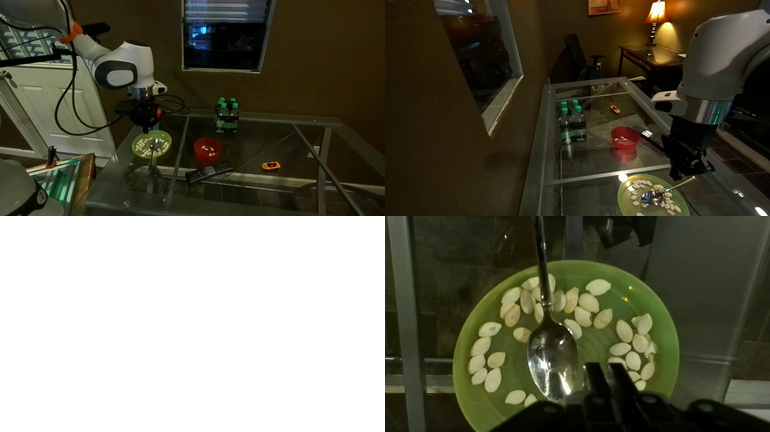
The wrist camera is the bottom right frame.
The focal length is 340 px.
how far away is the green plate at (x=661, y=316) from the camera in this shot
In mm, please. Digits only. 277
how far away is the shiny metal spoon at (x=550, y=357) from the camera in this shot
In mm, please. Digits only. 257
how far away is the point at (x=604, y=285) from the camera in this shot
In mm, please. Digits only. 273
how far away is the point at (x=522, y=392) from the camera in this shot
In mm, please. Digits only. 293
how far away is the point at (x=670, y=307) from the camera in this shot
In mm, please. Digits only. 305
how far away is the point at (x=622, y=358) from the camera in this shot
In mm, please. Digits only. 299
